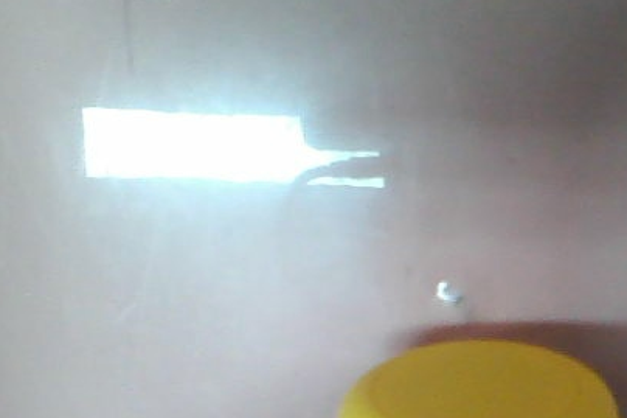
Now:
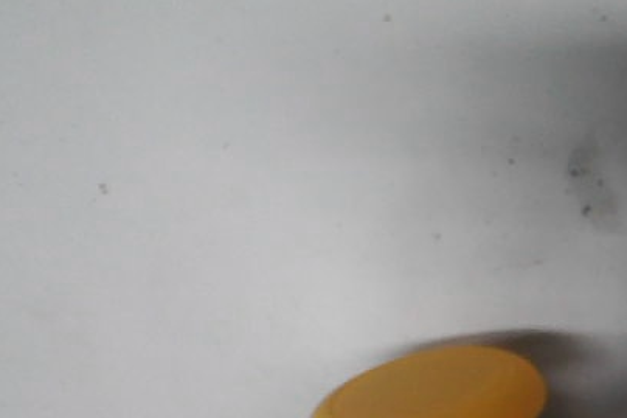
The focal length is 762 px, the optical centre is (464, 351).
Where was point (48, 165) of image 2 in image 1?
out of view
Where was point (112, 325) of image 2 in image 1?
out of view
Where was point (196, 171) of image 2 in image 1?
out of view
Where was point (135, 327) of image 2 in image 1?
out of view
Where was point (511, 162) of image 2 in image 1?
out of view
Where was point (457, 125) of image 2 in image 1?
out of view
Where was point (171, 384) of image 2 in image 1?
out of view
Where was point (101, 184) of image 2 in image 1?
out of view
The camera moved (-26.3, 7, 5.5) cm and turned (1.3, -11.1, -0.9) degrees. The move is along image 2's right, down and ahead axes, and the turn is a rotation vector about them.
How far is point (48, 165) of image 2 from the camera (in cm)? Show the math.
In image 1: out of view, so can't triangulate
Estimated depth ≈ 14.6 cm
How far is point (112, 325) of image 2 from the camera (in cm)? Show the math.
In image 1: out of view, so can't triangulate
Estimated depth ≈ 15.2 cm
